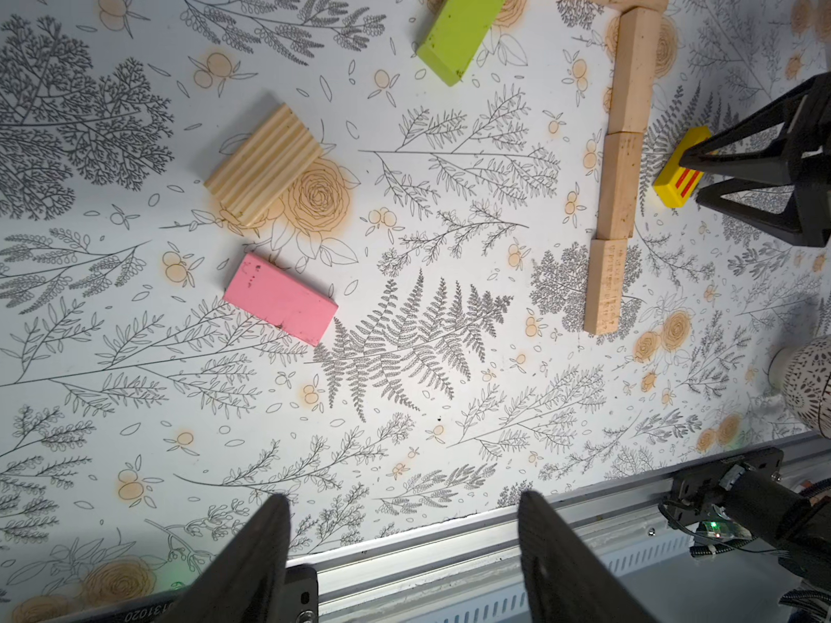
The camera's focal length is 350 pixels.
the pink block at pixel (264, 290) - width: 3 centimeters
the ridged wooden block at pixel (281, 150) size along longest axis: 6 centimeters
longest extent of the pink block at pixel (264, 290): 6 centimeters
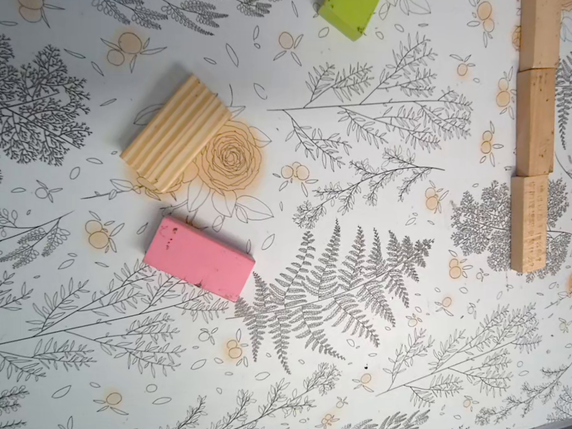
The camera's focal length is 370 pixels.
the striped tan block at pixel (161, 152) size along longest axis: 6 centimeters
